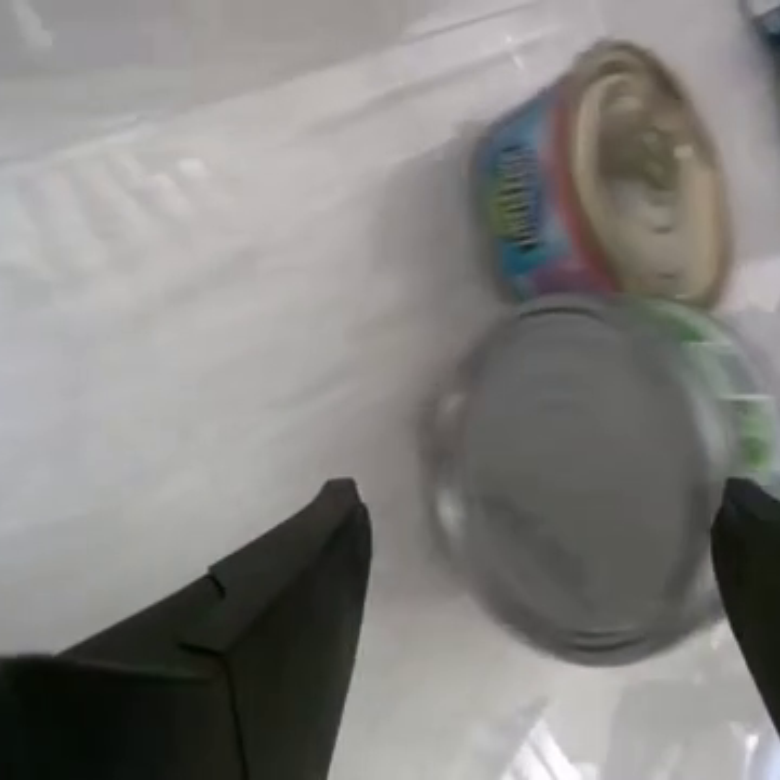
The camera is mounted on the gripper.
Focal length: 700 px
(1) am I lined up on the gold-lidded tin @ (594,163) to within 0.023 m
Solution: No.
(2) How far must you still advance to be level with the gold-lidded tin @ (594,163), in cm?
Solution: Close to 10.8 cm.
